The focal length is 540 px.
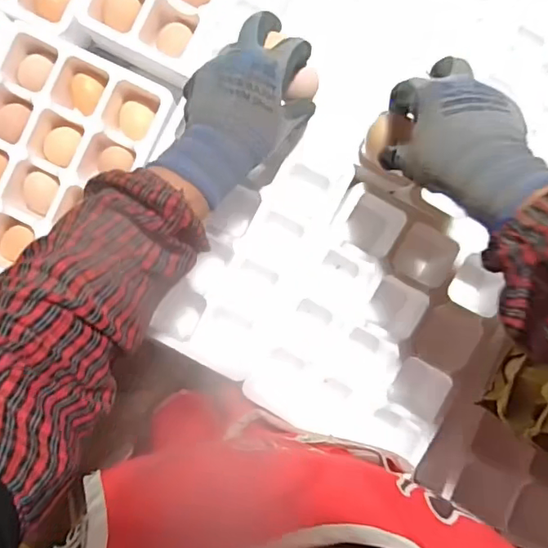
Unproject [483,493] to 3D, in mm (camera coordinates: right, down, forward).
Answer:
(199, 211, 558)

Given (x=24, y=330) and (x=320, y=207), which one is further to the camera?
(x=320, y=207)

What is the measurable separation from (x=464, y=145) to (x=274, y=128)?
0.139m

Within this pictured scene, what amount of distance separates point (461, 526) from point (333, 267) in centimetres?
33.0

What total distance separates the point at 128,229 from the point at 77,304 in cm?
6.9

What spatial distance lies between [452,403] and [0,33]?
0.579m

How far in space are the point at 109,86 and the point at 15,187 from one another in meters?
0.145

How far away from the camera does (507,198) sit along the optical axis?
1.188 feet

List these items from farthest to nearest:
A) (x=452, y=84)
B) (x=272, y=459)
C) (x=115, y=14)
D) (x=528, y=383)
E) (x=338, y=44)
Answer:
(x=338, y=44) > (x=115, y=14) > (x=528, y=383) > (x=452, y=84) > (x=272, y=459)

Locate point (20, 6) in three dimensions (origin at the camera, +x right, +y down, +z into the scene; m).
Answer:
(-0.259, -0.273, 0.506)

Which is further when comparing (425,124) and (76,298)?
(425,124)

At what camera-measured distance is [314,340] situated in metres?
0.592

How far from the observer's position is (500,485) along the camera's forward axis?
22.01 inches

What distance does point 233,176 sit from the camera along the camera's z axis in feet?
1.350

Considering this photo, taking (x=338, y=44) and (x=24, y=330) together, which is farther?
(x=338, y=44)

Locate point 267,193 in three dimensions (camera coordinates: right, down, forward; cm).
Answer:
(-1.0, -8.9, 58.0)

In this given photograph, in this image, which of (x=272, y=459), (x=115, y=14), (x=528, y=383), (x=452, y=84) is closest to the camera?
(x=272, y=459)

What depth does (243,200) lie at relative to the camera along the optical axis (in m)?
0.533

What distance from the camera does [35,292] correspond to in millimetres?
320

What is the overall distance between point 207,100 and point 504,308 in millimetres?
261

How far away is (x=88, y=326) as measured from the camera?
0.336 meters

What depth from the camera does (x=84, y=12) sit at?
504 millimetres

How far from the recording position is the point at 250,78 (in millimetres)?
408
